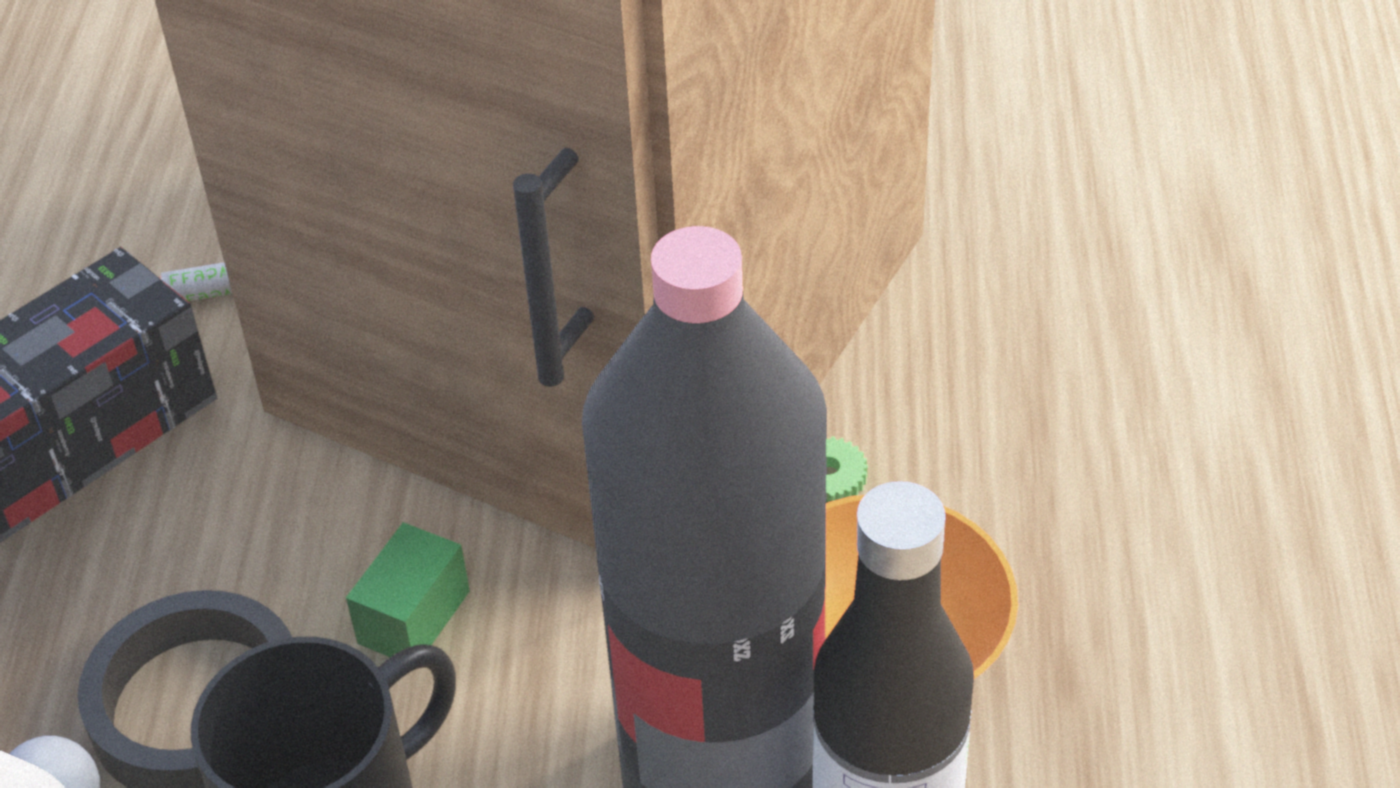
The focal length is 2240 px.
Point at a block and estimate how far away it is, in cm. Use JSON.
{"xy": [408, 591], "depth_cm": 100.5}
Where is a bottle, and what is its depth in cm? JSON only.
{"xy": [709, 531], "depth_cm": 78.2}
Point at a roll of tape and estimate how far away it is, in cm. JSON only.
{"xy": [143, 646], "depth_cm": 101.8}
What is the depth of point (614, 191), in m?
0.87
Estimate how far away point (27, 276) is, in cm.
120.3
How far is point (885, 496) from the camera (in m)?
0.78
